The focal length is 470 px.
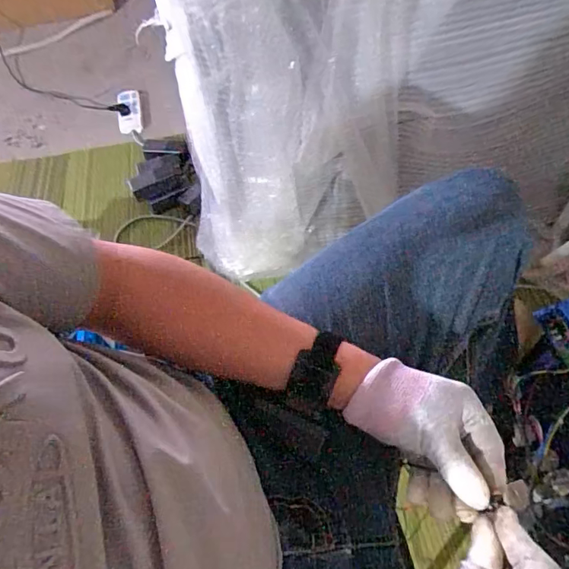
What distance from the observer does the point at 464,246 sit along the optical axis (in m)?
0.44

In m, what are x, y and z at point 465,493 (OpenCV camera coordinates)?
(0.127, 0.146, 0.330)

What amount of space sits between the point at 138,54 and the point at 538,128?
1.37 meters

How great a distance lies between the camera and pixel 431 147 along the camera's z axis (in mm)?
911

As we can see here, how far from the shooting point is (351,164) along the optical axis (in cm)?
92.5

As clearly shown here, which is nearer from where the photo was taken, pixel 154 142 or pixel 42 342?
pixel 42 342

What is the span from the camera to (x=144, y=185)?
4.276 ft

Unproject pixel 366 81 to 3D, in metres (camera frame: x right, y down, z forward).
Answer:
(0.140, -0.348, 0.805)

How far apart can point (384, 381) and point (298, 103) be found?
1.885 feet

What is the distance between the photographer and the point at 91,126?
150.3 centimetres

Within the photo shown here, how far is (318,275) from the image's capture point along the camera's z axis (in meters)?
0.47

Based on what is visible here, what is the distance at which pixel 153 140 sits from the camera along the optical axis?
1.46 metres

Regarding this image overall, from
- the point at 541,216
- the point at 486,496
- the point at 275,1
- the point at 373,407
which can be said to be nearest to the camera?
the point at 486,496

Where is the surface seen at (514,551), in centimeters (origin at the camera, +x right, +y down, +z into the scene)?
(14.4, 16.7, 29.4)

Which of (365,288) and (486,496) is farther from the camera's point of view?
(365,288)

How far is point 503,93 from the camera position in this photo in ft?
2.73

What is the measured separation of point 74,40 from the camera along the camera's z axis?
1.69 meters

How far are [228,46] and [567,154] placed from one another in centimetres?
75.9

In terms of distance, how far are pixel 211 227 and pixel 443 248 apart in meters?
0.71

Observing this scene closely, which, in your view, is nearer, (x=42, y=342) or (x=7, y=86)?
(x=42, y=342)

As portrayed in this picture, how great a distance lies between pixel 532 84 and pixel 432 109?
183 mm

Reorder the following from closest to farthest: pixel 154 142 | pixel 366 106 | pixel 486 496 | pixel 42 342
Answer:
1. pixel 42 342
2. pixel 486 496
3. pixel 366 106
4. pixel 154 142

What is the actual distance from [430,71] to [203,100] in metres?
0.39
